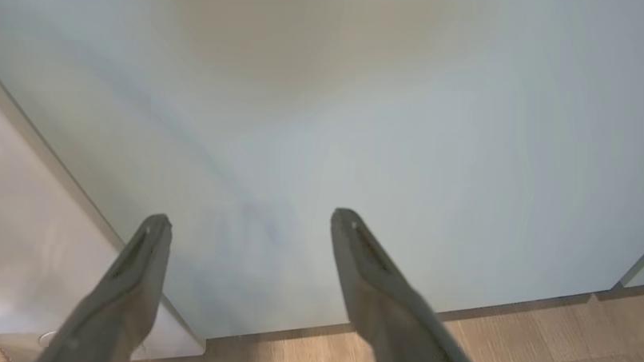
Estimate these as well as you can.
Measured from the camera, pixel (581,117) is 23.7 centimetres away.
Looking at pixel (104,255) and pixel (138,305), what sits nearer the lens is pixel (138,305).
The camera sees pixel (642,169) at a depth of 28.4 centimetres.
